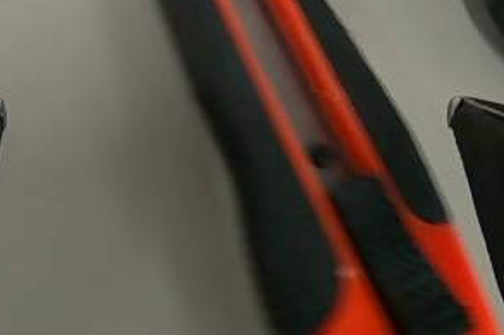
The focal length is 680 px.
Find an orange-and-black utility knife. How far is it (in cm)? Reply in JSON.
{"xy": [379, 313], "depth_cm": 11.7}
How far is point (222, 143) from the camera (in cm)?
13.5
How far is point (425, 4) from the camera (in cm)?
16.9
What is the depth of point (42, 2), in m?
0.147
